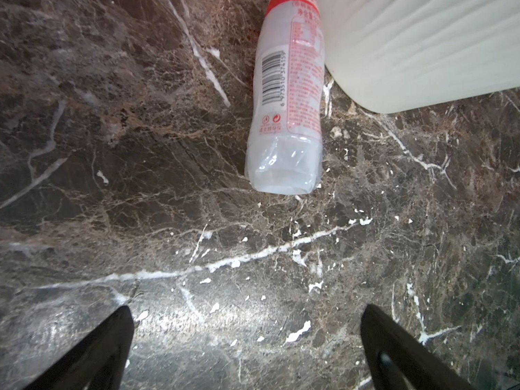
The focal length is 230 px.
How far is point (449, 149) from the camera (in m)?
0.345
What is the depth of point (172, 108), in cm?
17.7
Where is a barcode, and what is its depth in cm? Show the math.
Position in the image: (273, 63)
Edge pixels: (273, 52), (273, 101)
Size in the image = 101 − 52 = 49 px
Actual size ≈ 3.5 cm
Depth = focal length × actual size / size in the image = 230 × 3.5 / 49 = 16.4 cm
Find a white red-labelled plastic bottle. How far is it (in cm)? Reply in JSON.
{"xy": [285, 142], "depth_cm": 15.1}
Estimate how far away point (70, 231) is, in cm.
14.9
